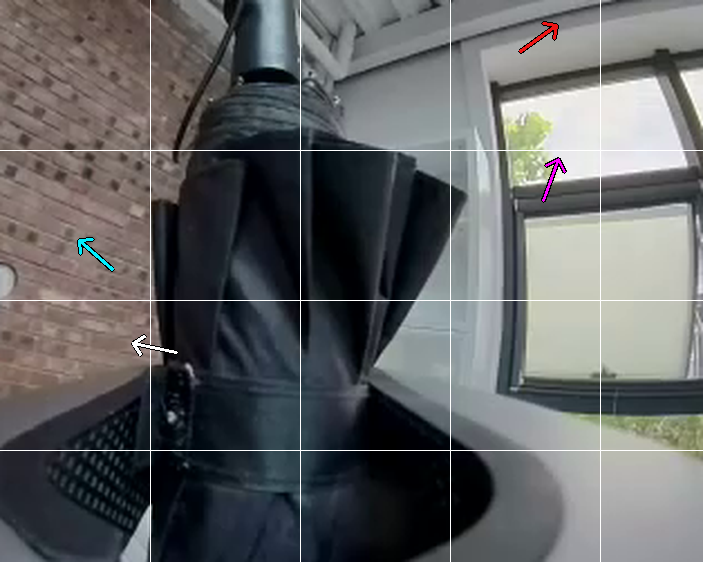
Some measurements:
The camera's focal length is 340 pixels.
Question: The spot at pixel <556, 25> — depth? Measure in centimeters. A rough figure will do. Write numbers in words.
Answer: one hundred eighteen centimetres

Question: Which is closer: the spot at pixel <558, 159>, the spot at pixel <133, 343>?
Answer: the spot at pixel <133, 343>

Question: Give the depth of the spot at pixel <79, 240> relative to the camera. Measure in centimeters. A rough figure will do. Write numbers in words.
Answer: ninety-one centimetres

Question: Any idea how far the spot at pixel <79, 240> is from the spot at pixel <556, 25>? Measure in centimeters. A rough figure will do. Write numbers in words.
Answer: two hundred fourteen centimetres

